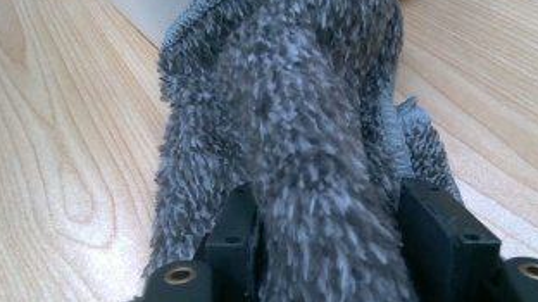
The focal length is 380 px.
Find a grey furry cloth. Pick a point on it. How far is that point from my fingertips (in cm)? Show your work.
Where the fingertips would meet: at (332, 204), depth ≈ 11.2 cm
Grey furry cloth: at (283, 42), depth ≈ 9.3 cm
Ahead = object depth - fingertip depth = 9.3 - 11.2 = -1.9 cm
Right of the fingertips ≈ -1.4 cm
Down from the fingertips ≈ -4.2 cm
Total distance = sqrt(ahead^2 + right^2 + down^2) = sqrt((-1.9)^2 + (-1.4)^2 + (-4.2)^2) = 4.8 cm
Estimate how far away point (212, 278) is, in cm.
6.5
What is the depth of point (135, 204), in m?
0.127
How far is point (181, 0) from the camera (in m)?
0.151
